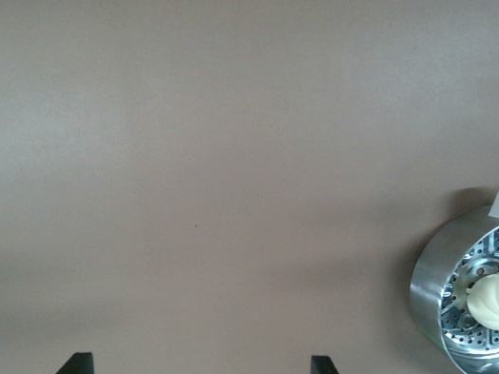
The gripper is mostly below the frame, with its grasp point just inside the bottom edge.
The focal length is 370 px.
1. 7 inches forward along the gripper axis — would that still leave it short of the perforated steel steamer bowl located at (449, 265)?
Yes
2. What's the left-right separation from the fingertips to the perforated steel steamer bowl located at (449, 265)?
Right: 11.2 inches
